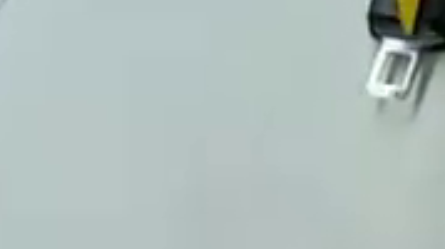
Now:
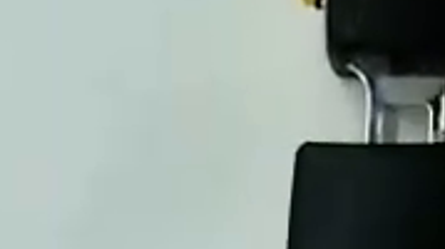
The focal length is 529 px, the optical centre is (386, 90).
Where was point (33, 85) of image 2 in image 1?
[102, 165]
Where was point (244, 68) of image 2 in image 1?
[261, 187]
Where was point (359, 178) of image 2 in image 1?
out of view
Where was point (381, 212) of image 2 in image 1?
out of view
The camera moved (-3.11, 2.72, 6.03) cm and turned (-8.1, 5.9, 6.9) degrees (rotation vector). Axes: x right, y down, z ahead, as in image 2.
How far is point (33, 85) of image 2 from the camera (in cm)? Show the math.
In image 1: (102, 165)
Lens distortion: too large to triangulate
Depth by eye: about 18.3 cm
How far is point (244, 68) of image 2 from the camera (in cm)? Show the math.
In image 1: (261, 187)
Lens distortion: too large to triangulate
Depth by eye: about 17.9 cm
